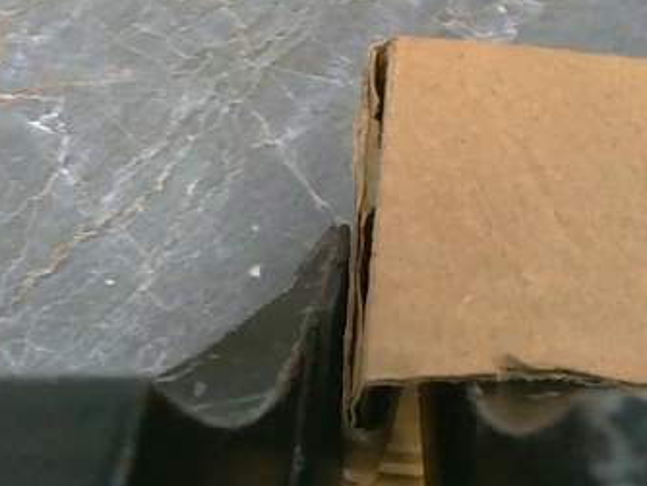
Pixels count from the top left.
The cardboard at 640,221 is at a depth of 4 inches.
